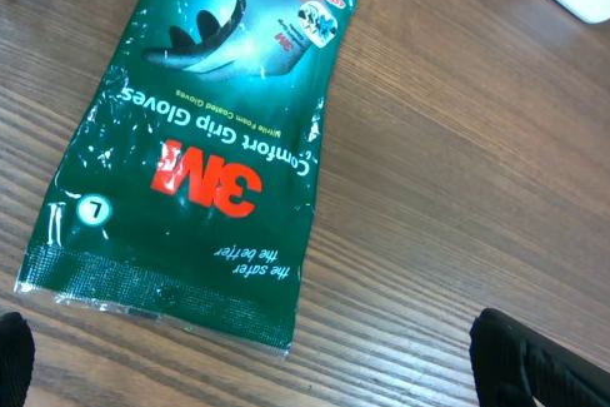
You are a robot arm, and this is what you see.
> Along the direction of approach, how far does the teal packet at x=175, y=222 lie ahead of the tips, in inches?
4.4 inches
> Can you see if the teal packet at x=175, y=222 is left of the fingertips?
yes
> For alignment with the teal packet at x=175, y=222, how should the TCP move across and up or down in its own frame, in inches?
left by 1.7 inches and down by 1.4 inches
